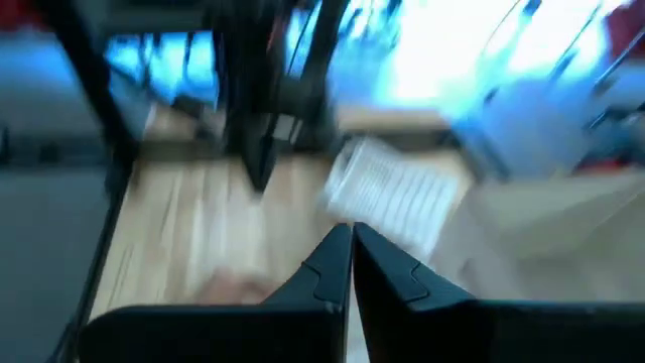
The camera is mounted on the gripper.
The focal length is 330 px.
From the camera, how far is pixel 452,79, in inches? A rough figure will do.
~102 inches.
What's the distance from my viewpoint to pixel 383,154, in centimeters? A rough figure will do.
~72 centimeters.
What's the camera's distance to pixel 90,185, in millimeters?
~613 millimeters.
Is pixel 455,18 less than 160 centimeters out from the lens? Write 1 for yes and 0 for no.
0
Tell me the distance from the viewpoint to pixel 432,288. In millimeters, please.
~62 millimeters.
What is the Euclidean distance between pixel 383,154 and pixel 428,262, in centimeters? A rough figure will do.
~26 centimeters.
